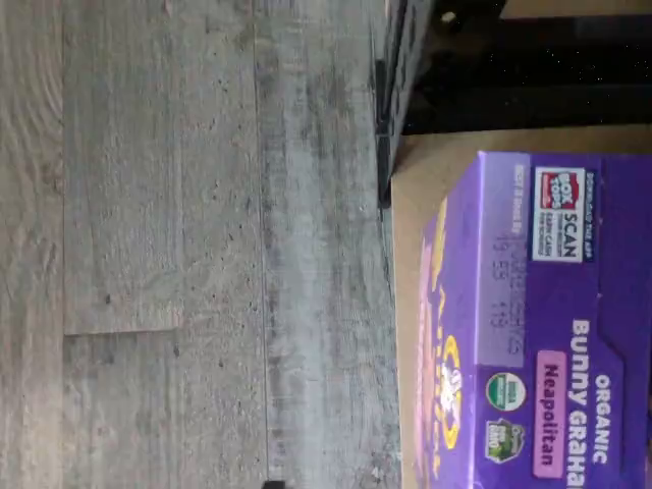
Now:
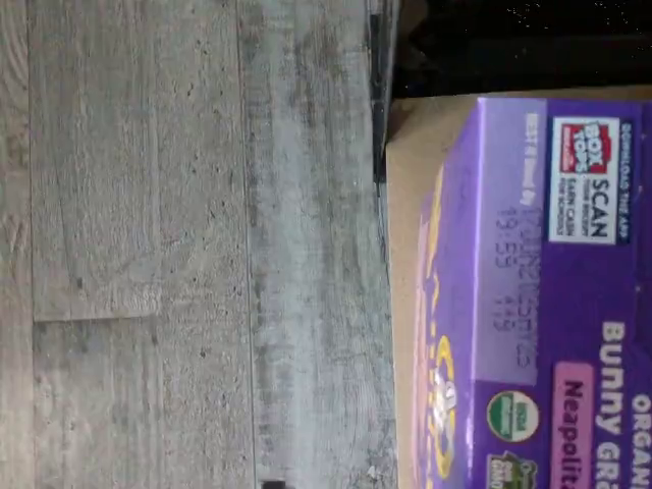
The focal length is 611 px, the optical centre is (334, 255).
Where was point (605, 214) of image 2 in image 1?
[574, 240]
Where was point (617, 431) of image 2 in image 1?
[584, 402]
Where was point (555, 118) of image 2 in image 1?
[537, 168]
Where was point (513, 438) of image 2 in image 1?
[506, 408]
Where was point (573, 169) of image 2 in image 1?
[550, 206]
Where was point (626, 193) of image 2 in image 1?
[590, 224]
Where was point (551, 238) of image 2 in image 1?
[534, 258]
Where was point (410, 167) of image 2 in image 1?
[412, 196]
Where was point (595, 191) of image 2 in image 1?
[567, 222]
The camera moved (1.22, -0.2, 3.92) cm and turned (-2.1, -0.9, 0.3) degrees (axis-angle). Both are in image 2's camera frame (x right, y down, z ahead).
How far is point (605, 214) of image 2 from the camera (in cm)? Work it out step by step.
Same point in image 1: (574, 240)
Lens distortion: small
With the camera's turn undone = (574, 240) rotated by (2.1, 0.9, -0.3) degrees = (585, 216)
Disparity in x = 585 - 605 = -20 px
Pixels from centre = 585 - 334 = 251 px
Depth = (focal length · move right - pixels from centre · move ahead) / disparity = (611 · 1.22 - 251 · 3.92) / (-20) = (745.42 - 983.92) / (-20) = -238.5 / (-20) = 11.9 cm
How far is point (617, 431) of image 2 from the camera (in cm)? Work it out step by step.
Same point in image 1: (584, 402)
Lens distortion: small
With the camera's turn undone = (584, 402) rotated by (2.1, 0.9, -0.3) degrees = (594, 378)
Disparity in y = 378 - 431 = -53 px
Pixels from centre = 378 - 255 = 123 px
Depth = (focal length · move down - pixels from centre · move ahead) / disparity = (611 · (-0.2) - 123 · 3.92) / (-53) = (-122.2 - 482.16) / (-53) = -604.36 / (-53) = 11.4 cm
